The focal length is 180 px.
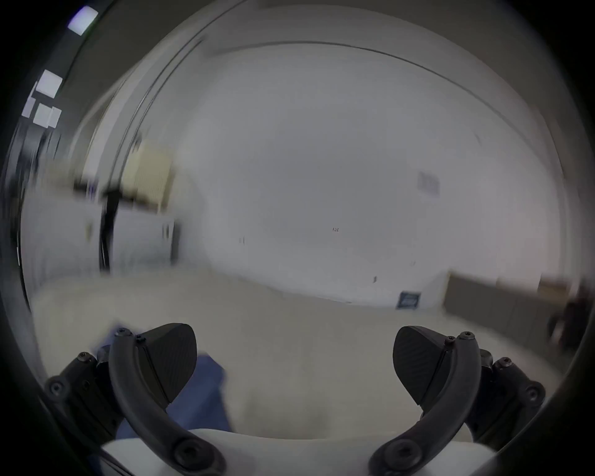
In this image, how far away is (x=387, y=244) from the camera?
111.3 cm

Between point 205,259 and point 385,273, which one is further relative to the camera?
point 205,259

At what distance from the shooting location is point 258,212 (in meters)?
1.221

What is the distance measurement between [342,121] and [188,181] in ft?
4.538

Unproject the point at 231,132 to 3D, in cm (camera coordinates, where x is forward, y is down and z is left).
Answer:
(126.1, -90.6, 57.0)

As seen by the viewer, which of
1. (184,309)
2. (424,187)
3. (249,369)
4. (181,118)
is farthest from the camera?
(181,118)

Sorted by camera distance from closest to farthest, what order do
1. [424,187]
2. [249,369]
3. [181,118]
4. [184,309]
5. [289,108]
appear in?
[249,369], [184,309], [424,187], [289,108], [181,118]

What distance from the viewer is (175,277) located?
2.651 ft

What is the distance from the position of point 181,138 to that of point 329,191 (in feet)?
5.105

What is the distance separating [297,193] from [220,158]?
0.726 m

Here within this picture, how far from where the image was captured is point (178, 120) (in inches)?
53.02

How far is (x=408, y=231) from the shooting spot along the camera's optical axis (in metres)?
1.094

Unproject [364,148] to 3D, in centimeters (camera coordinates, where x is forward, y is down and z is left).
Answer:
(113.8, -67.2, -49.3)

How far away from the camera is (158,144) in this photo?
4.530ft

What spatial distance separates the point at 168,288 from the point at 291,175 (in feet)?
3.384

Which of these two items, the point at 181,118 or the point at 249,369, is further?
the point at 181,118

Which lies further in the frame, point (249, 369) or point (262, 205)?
point (262, 205)

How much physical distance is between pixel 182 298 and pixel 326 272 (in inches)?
34.25

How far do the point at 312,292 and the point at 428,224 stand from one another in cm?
99.1

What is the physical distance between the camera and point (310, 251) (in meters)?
1.172

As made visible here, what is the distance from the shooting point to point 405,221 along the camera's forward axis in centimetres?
109.9

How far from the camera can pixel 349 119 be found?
1.150 m

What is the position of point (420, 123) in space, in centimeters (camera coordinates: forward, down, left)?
(107.4, -101.1, -107.5)
